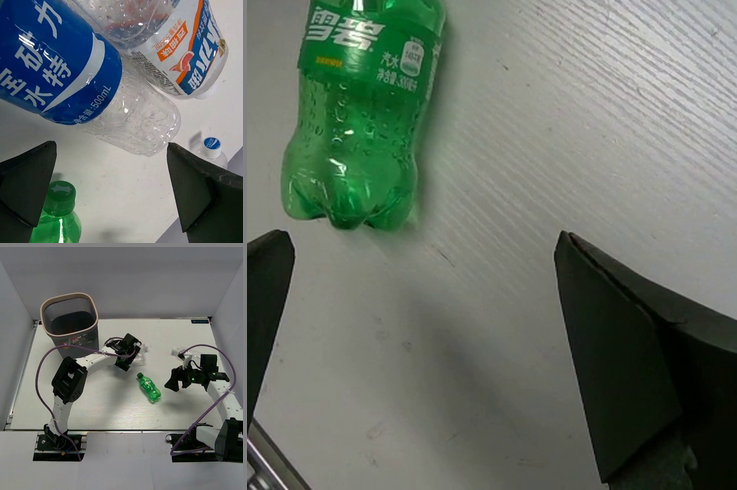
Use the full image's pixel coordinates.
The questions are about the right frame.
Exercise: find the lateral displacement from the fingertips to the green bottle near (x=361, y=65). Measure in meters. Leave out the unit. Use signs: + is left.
0.028
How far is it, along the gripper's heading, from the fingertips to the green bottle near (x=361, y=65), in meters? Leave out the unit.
0.088
